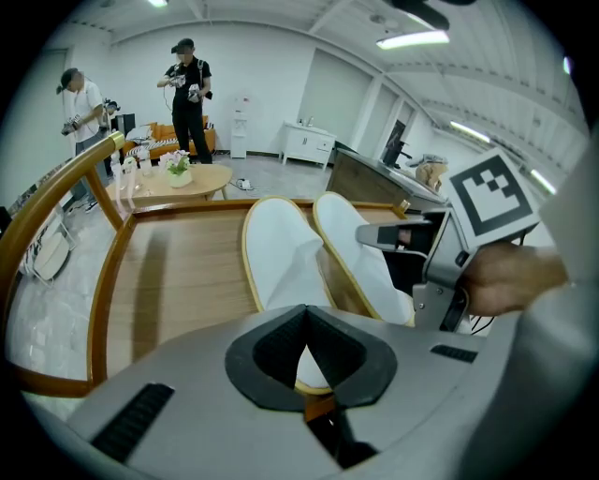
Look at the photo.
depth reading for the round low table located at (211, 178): 0.72 metres
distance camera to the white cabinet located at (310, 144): 2.46 metres
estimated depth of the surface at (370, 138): 3.13 metres
